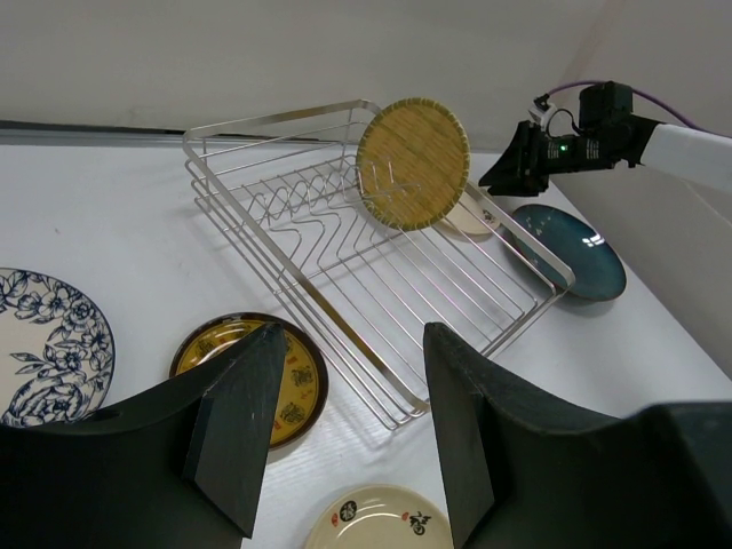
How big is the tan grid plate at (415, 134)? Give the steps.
Physical span ≈ 17.4 cm
Edges: (403, 100), (424, 226)
Span in the image = √((424 - 403)² + (226 - 100)²) = 128 px
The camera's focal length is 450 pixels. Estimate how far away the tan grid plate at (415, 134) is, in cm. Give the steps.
Depth = focal length × physical span / span in the image = 450 × 17.4 / 128 = 61.2 cm
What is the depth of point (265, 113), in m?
0.697
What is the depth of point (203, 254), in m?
0.528
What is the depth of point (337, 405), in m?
0.460
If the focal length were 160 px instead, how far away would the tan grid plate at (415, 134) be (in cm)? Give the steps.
Depth = focal length × physical span / span in the image = 160 × 17.4 / 128 = 21.8 cm
